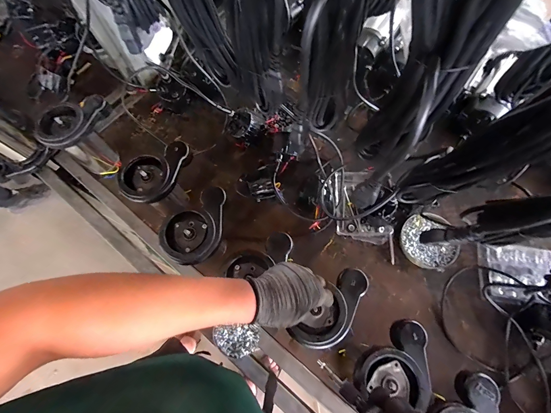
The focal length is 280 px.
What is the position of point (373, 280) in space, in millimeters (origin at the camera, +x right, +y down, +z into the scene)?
(248, 186, 697)

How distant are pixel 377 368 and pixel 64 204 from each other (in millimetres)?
1896

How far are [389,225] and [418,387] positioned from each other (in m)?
0.368

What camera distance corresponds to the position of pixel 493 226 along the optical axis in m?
0.362

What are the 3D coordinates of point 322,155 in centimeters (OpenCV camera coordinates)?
(14.1, -15.4, 83.7)

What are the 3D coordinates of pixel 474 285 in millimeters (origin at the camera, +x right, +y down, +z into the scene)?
(493, 196, 682)

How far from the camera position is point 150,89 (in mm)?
911

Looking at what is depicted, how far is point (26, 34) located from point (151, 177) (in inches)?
29.41

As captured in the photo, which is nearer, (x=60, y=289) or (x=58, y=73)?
(x=60, y=289)

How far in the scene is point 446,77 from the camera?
0.667 feet

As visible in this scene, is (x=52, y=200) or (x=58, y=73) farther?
(x=52, y=200)

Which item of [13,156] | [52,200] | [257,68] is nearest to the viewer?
[257,68]

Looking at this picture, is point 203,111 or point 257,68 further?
point 203,111

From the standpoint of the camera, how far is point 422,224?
723 millimetres

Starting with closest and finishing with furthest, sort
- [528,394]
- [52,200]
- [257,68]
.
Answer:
[257,68] → [528,394] → [52,200]

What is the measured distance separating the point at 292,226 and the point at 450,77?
57.2cm

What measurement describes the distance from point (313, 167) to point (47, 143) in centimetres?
64.6

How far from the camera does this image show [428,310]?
673mm

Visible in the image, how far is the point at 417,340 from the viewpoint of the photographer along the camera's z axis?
0.478 meters

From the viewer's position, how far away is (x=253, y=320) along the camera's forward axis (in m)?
0.387

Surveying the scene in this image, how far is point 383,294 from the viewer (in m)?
0.684

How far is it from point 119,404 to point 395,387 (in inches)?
15.94

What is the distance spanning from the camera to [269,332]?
654 mm
